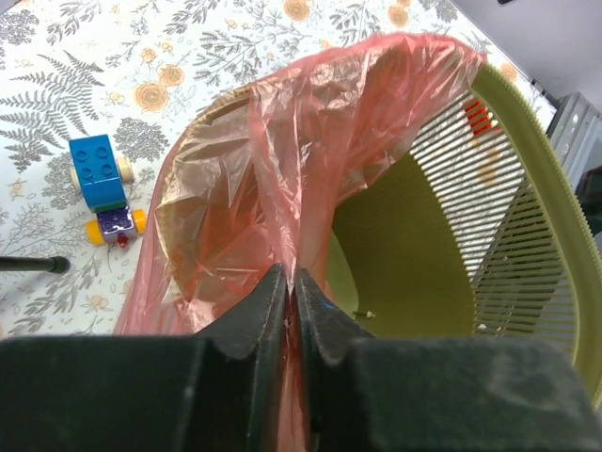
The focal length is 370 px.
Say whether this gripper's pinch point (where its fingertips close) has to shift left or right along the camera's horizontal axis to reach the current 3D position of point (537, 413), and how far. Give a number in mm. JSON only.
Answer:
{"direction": "right", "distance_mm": 21}

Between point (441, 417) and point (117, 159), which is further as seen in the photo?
point (117, 159)

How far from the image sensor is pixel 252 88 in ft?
0.561

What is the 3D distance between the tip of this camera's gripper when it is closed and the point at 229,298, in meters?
0.030

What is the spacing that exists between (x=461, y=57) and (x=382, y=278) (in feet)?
0.890

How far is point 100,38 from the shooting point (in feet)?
1.491

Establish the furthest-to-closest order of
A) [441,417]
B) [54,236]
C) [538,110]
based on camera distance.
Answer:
[538,110] > [54,236] > [441,417]

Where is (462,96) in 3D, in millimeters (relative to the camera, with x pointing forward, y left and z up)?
(241, -111, 87)

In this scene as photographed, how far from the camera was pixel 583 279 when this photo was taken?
0.241 metres

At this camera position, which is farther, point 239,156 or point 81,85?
point 81,85

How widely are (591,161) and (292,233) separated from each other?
81.3cm

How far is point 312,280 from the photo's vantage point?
0.124 m

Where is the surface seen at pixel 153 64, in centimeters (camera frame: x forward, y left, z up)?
(47.0, 18.0, 21.2)

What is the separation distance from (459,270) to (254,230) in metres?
0.230

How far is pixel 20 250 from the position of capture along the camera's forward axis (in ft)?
1.285

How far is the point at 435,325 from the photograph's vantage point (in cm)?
35.3

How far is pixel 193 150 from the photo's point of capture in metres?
0.160

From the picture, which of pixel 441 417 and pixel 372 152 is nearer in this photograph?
pixel 441 417

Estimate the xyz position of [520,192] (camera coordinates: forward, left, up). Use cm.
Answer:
(26.2, -16.2, 2.6)

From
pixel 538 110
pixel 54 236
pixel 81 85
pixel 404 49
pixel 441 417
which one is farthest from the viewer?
pixel 538 110

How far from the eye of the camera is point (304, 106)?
18.1 centimetres

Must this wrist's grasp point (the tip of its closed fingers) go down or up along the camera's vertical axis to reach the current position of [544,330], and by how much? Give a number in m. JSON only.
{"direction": "down", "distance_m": 0.053}

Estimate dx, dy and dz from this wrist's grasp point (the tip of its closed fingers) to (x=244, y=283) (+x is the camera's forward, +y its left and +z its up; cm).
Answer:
(1.3, 2.0, -0.6)

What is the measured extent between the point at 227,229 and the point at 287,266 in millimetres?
45

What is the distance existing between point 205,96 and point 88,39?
6.02 inches

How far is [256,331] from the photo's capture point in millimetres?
81

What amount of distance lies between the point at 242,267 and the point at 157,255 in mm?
37
